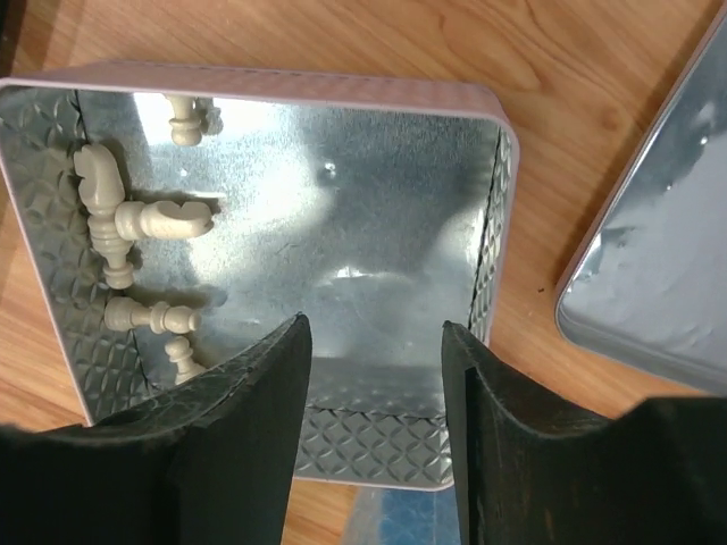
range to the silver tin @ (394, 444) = 25.1 cm.
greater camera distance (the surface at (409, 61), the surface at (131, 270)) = The surface at (131, 270).
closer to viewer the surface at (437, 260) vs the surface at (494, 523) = The surface at (494, 523).
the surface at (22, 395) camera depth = 29.8 cm.
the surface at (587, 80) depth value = 17.7 cm.
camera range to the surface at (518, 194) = 20.2 cm.
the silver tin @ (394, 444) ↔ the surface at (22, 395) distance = 22.3 cm.
